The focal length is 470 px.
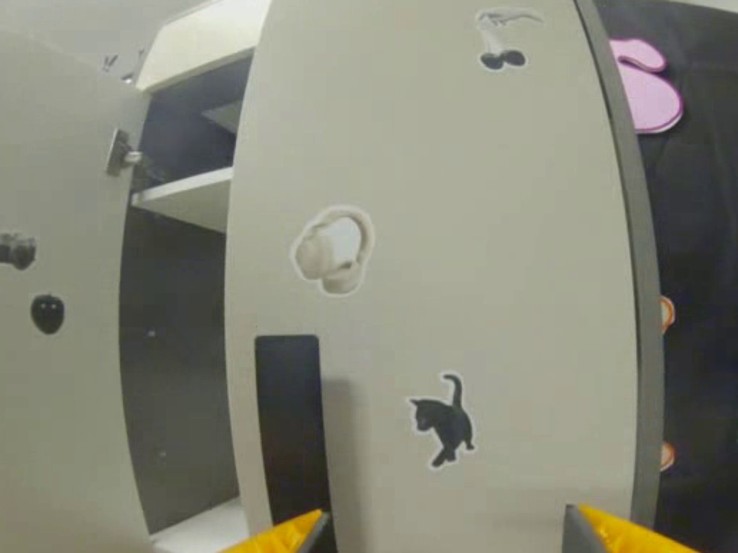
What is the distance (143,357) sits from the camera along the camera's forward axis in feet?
1.55

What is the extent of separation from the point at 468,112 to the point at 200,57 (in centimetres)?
37.0

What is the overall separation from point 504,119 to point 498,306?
0.13m

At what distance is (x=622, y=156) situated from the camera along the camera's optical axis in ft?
0.90

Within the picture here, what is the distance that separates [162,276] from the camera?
520 mm

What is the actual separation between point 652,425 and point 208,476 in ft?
1.80

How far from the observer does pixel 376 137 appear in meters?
0.25

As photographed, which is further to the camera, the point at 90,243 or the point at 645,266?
the point at 90,243

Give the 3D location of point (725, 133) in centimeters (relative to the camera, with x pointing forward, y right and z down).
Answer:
(55.9, 57.1, -29.7)

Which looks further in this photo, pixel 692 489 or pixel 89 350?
pixel 692 489

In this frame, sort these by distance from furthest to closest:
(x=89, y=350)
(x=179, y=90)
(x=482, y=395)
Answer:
(x=179, y=90) > (x=89, y=350) > (x=482, y=395)

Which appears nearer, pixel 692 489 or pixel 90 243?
pixel 90 243

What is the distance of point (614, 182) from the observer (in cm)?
26.8

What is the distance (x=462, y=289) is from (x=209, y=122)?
531mm

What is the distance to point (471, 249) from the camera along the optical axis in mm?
246

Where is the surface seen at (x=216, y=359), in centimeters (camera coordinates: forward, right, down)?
(61.0, -21.7, 12.6)

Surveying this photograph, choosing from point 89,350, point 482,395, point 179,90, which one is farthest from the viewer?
point 179,90

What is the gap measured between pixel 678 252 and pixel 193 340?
708mm

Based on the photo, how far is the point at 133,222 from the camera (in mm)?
473

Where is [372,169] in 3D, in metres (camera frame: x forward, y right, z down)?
(0.245, 0.001, -0.067)

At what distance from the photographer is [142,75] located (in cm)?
48.4

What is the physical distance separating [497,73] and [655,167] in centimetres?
49.1

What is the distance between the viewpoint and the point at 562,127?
0.885 feet
